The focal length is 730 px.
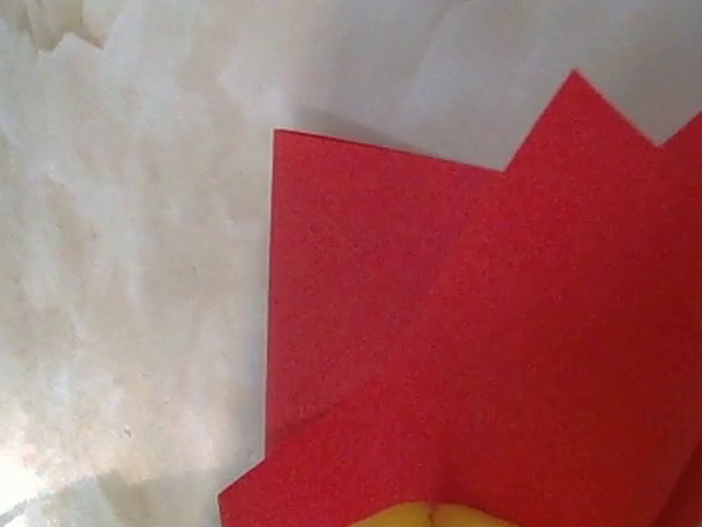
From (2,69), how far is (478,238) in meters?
0.160

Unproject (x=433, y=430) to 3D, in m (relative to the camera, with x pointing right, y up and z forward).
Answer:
(0.010, -0.020, 0.087)

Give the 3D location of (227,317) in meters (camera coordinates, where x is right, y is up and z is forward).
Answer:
(-0.021, -0.009, 0.128)

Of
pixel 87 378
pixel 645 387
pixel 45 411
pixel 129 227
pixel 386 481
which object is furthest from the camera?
pixel 45 411

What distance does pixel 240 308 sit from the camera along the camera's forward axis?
125 mm

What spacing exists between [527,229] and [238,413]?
0.073 meters

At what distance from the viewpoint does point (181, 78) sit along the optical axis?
0.422 ft

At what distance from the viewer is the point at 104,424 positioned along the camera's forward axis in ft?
0.581

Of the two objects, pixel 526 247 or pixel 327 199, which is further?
pixel 327 199

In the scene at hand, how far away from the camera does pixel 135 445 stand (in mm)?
165

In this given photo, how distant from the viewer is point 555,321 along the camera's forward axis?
0.073 metres

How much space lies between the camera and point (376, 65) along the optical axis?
0.303 ft

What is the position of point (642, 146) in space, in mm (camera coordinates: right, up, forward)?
(27, 11, 65)

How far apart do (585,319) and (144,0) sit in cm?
10.3

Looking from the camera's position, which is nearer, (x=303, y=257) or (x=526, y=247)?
(x=526, y=247)

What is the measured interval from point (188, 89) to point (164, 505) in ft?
0.288

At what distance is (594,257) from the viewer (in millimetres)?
69

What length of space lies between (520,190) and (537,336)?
1.5 cm

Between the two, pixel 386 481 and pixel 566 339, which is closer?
pixel 566 339

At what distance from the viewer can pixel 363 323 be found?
96mm

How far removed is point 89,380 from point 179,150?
0.075 metres

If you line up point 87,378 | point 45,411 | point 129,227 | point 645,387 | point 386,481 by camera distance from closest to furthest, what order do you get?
point 645,387
point 386,481
point 129,227
point 87,378
point 45,411

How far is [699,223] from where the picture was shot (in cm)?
6.1
